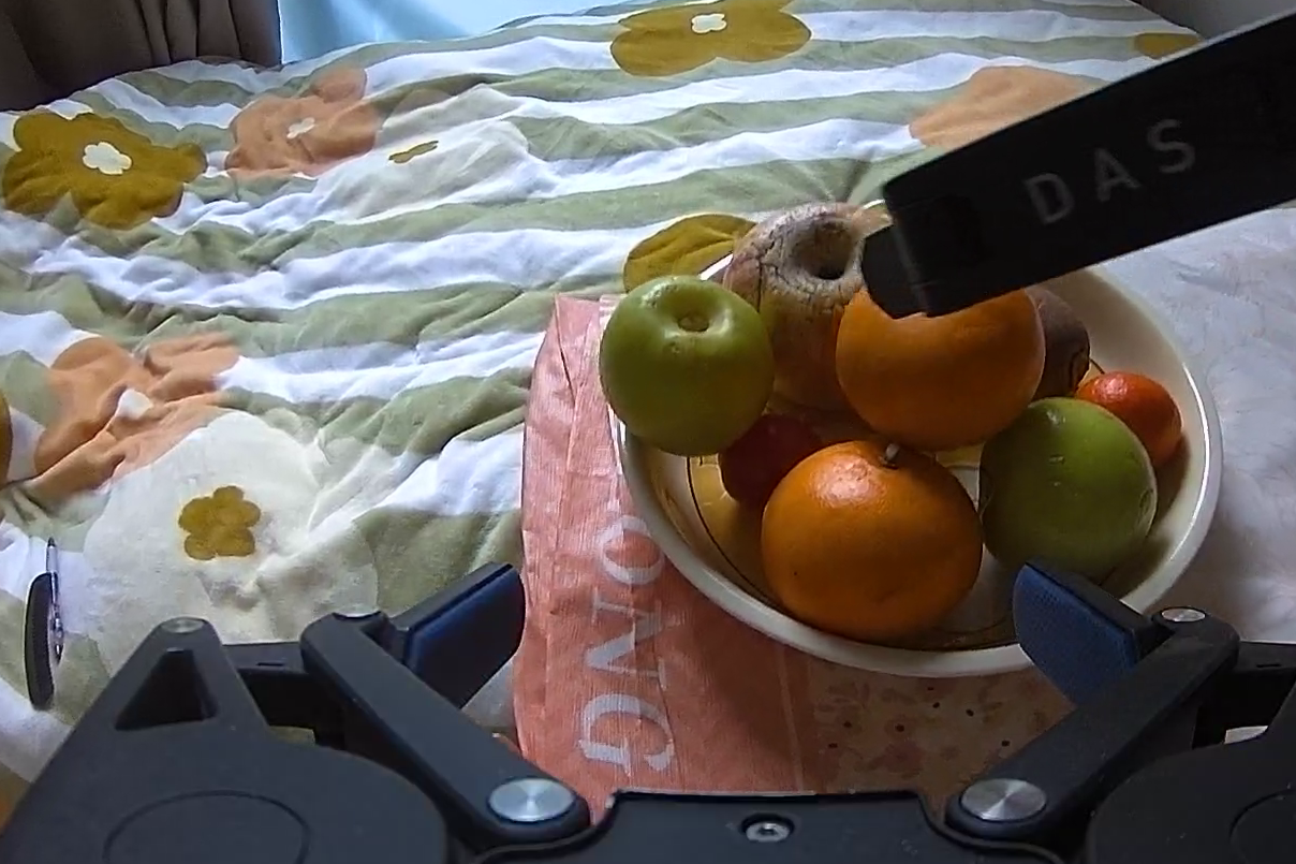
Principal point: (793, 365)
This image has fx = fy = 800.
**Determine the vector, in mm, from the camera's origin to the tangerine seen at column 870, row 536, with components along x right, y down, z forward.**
(25, 36, 196)

